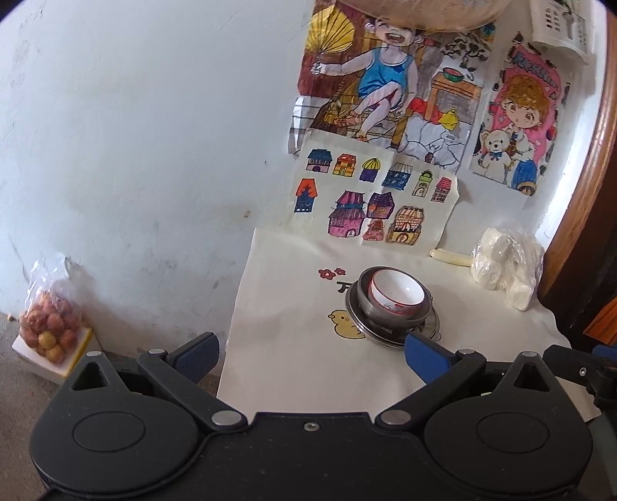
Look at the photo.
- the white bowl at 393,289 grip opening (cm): 8
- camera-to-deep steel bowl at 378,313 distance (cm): 40
